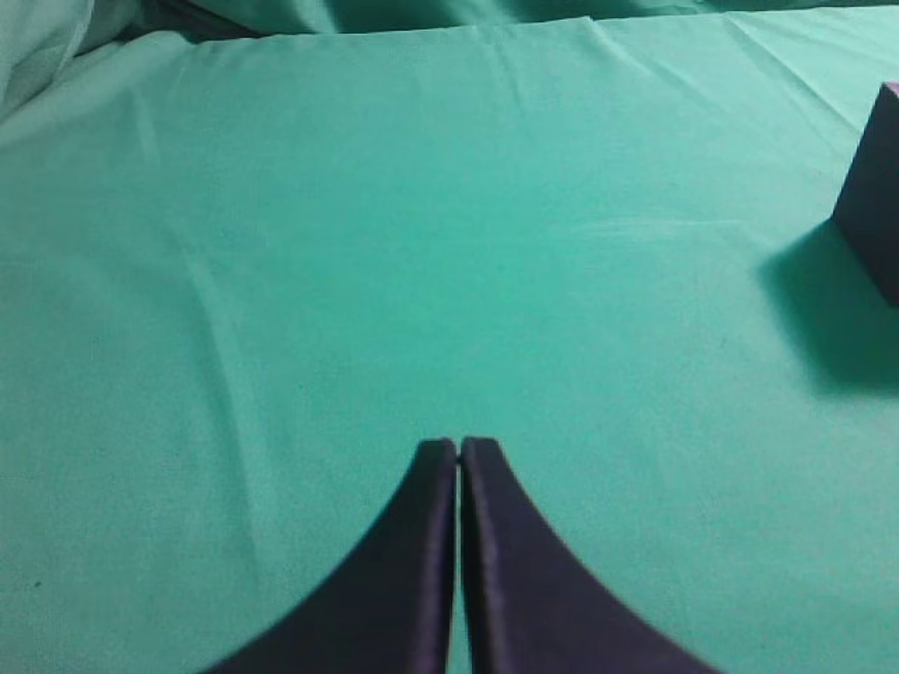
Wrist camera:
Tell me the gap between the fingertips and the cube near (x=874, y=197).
0.320 metres
